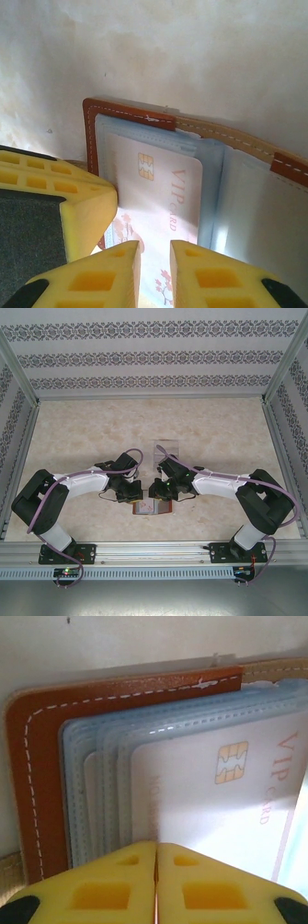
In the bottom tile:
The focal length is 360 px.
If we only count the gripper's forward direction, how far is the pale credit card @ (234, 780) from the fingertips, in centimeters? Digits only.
1
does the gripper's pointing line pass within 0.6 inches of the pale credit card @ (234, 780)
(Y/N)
N
